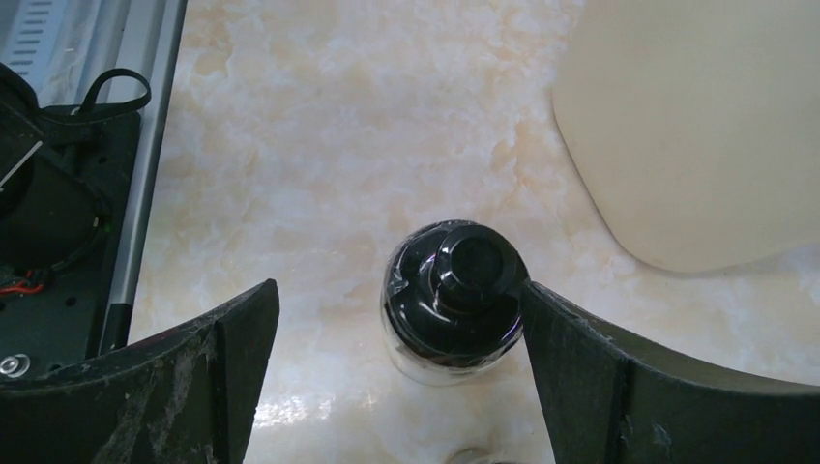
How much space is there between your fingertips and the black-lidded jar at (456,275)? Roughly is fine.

3 centimeters

